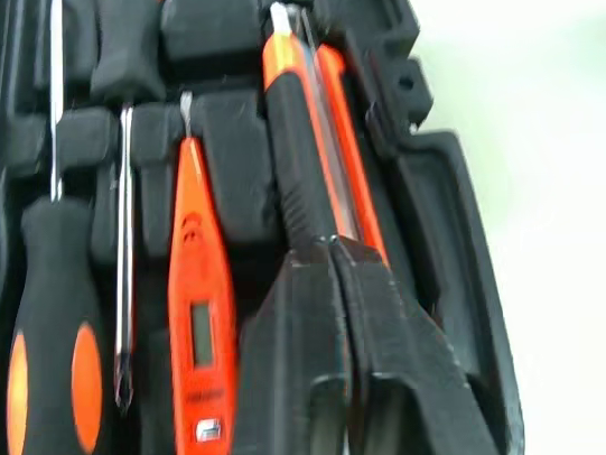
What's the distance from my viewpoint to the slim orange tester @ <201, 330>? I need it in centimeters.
11.5 cm

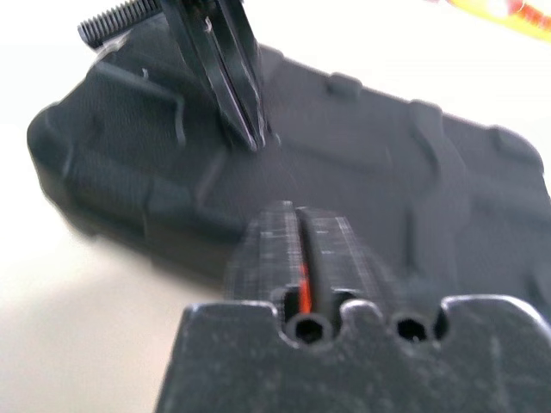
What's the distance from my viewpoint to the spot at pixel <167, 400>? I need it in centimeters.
4.6 cm

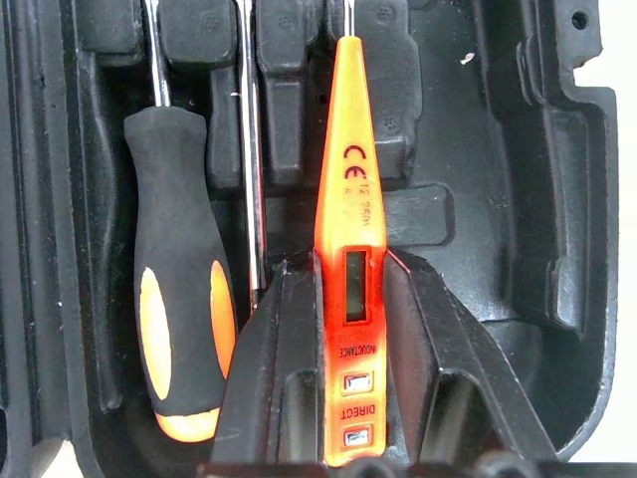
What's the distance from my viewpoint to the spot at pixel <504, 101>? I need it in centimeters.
12.2 cm

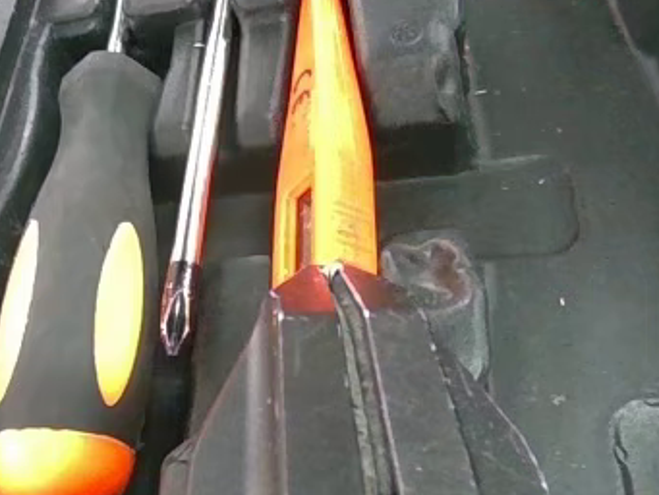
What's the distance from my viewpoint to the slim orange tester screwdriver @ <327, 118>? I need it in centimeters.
12.5 cm

